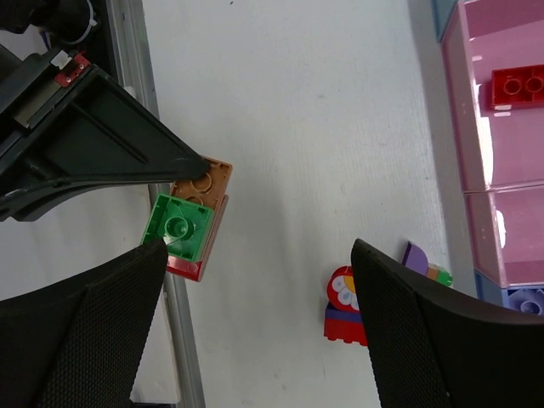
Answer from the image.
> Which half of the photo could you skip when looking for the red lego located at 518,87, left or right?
left
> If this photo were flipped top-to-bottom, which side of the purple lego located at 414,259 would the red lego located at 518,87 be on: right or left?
right
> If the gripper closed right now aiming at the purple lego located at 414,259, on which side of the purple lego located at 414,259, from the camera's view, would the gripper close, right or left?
left
